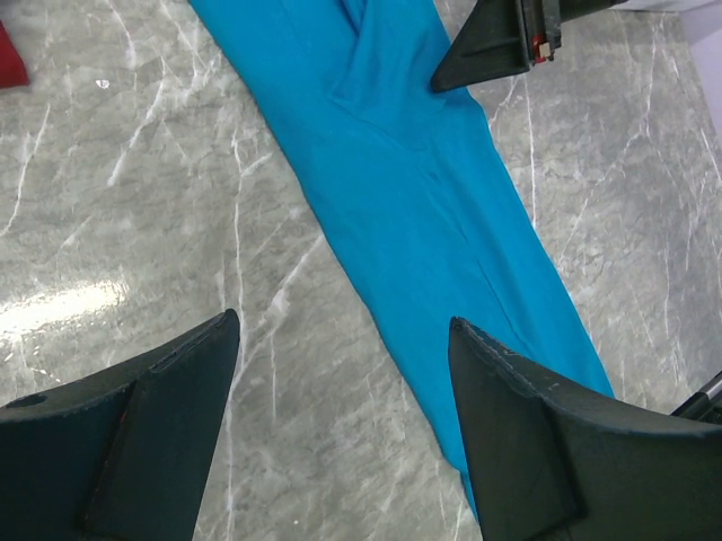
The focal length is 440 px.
The cloth near column 397, row 163 lies to the gripper's right.
In camera coordinates, the cloth near column 397, row 163 has a depth of 0.367 m.
